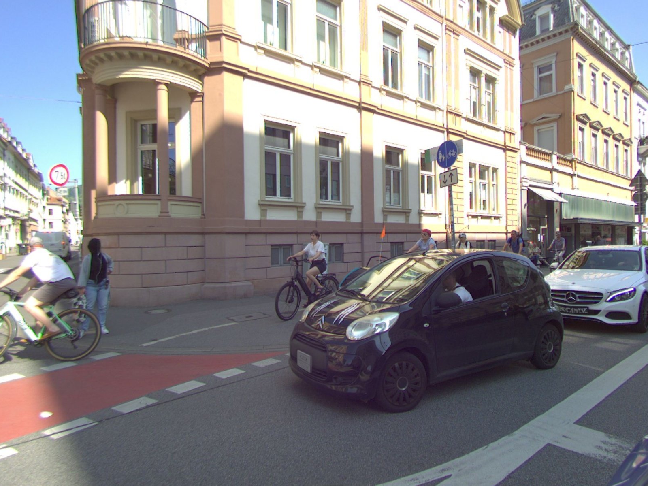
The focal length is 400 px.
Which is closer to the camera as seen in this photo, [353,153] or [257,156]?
[257,156]

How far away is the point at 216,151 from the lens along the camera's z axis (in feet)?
34.0

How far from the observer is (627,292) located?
6606mm

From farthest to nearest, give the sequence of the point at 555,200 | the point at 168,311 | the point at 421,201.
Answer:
1. the point at 555,200
2. the point at 421,201
3. the point at 168,311

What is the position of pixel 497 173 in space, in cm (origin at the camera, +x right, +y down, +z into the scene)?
(851, -327, 1941)

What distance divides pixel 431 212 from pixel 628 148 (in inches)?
1105

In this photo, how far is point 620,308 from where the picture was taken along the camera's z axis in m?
6.46

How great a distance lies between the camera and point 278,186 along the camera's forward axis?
11650 mm

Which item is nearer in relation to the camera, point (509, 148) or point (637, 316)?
point (637, 316)

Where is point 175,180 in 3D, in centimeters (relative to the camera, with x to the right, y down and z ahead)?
(-387, -158, 1059)

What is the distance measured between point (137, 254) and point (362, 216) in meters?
7.00

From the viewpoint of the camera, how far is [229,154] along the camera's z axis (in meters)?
10.4

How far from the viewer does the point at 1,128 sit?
46469 mm

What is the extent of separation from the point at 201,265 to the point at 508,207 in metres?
15.6

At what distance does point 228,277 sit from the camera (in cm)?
1035

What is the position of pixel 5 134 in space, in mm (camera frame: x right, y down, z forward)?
(-37635, -12395, 48346)

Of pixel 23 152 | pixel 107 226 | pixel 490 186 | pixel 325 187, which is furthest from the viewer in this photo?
pixel 23 152

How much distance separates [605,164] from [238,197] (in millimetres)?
29632

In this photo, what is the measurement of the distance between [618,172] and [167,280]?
113 ft

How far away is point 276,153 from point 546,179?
18053 millimetres

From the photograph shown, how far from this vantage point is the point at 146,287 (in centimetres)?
945

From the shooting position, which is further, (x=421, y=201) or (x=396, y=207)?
(x=421, y=201)

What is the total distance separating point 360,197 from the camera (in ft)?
44.1
